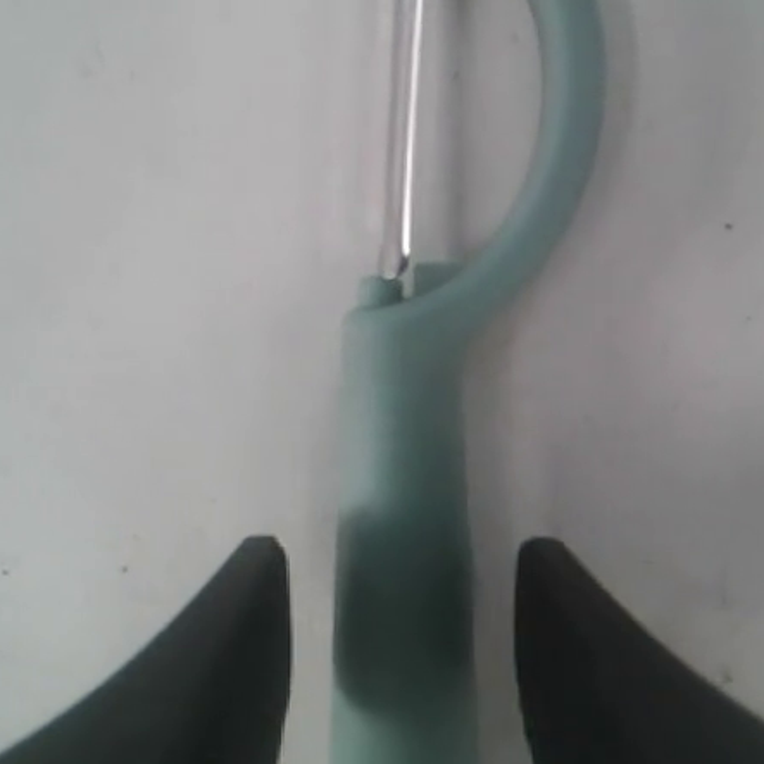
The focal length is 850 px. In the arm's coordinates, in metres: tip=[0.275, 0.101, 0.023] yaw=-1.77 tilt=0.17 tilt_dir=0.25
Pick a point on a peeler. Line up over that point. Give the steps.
Peeler: pixel (404, 395)
Where the gripper would land: (392, 603)
Error right in the picture ≈ 0.001 m
Error up in the picture ≈ 0.029 m
Picture right, in the arm's axes = (cos(yaw), sin(yaw)) = (cos(-1.77), sin(-1.77)) = (-0.198, -0.980)
Picture up, in the arm's axes = (-sin(yaw), cos(yaw)) = (0.980, -0.198)
Move = error right × picture right + error up × picture up = 0.001 × (-0.198, -0.980) + 0.029 × (0.980, -0.198) = (0.028, -0.007) m
New position = tip + move = (0.275, 0.101) + (0.028, -0.007) = (0.303, 0.094) m
Length of the move = √(0.028² + (-0.007)²) = 0.029 m
Lined up already (within 0.02 m)? 0.029 ≥ 0.02, so no
